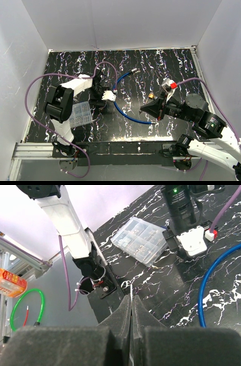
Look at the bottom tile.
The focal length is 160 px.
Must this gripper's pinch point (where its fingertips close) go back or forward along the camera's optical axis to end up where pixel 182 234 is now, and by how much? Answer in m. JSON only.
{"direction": "forward", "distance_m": 0.228}

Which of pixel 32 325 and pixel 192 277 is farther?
pixel 32 325

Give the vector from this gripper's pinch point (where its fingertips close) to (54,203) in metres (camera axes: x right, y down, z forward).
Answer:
(-0.143, -0.170, 0.204)

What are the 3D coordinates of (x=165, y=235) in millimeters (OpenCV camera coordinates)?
(127, -113, 446)

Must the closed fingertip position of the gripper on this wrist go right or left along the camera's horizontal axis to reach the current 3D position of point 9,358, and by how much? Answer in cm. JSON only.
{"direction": "left", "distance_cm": 2.5}

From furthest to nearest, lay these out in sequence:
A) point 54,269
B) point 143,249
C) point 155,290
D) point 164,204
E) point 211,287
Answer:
point 54,269, point 164,204, point 143,249, point 155,290, point 211,287

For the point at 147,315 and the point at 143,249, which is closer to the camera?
the point at 147,315

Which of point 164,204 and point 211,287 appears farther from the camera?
point 164,204

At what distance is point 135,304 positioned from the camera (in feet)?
0.378

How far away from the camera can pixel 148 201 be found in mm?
717

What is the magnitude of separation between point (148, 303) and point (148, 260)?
0.135 m

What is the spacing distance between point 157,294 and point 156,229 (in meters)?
0.224

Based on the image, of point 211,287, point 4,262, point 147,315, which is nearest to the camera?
point 147,315

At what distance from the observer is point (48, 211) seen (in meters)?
0.369

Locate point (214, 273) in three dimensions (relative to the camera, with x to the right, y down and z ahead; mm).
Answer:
(257, -6, 424)

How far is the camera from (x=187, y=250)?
0.347m

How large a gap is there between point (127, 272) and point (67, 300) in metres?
0.265

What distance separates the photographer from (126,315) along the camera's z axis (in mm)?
93

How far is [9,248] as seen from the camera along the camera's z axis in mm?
712

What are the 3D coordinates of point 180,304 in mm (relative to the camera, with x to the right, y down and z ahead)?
(163, 79, 429)

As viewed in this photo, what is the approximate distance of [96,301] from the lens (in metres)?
0.575

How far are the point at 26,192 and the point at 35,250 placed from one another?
1.768 ft

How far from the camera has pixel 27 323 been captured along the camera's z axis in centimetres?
68.9

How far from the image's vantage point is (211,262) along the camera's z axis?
444mm

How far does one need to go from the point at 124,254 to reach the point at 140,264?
0.309 ft

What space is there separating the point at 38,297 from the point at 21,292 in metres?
0.129

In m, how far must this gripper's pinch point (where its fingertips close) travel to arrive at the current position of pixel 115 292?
0.410
